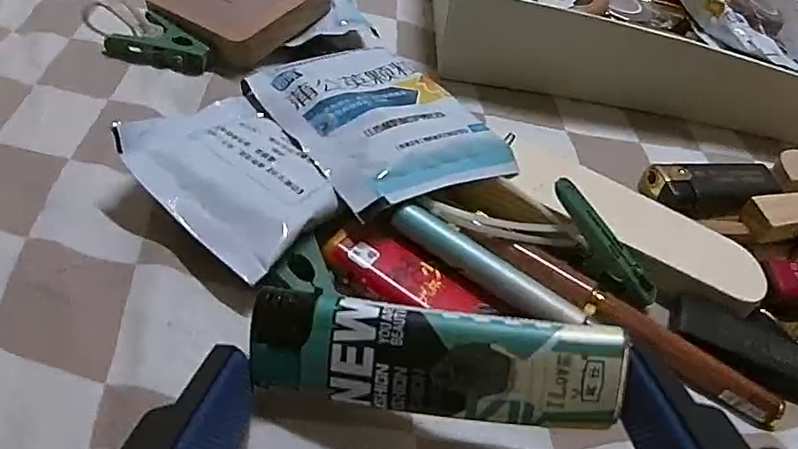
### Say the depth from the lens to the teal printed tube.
approximately 4.3 in

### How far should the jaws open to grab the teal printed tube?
approximately 0.8 in

